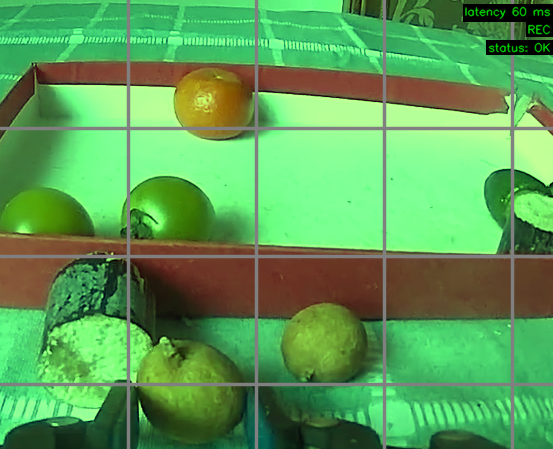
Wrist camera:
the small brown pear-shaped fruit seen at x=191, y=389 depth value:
0.148 metres
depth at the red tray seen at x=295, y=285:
0.203 metres
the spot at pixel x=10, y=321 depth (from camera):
0.196 metres
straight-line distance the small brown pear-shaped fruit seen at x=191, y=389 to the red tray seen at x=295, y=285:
0.065 metres
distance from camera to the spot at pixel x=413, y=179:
0.325 metres
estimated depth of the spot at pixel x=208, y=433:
0.150 metres
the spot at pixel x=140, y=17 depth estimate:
0.608 metres
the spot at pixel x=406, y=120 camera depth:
0.378 metres
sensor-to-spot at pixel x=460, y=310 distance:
0.221 metres
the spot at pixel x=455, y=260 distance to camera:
0.204 metres
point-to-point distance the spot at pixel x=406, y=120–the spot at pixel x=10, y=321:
0.272 metres
